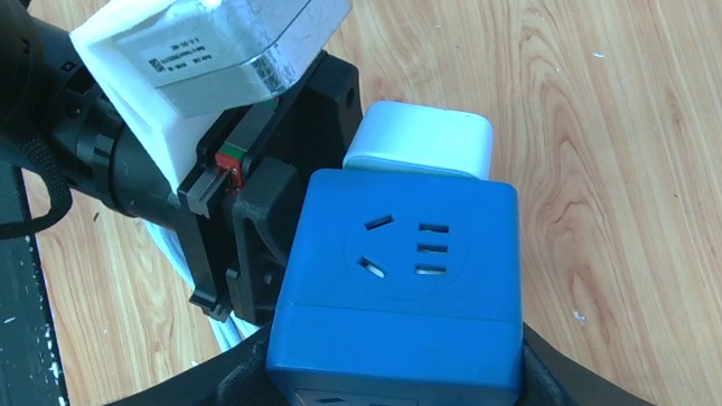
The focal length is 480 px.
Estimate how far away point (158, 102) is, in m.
0.12
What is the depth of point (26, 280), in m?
0.34
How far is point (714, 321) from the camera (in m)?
0.29
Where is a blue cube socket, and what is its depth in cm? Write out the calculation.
Location: (395, 356)
Opposite edges: (281, 294), (521, 313)
Apparent span = sqrt((521 - 281)^2 + (313 - 294)^2) = 241 px
Real span ≈ 5.6 cm
Distance = focal length * real span / apparent span = 480 * 5.6 / 241 = 11.2 cm
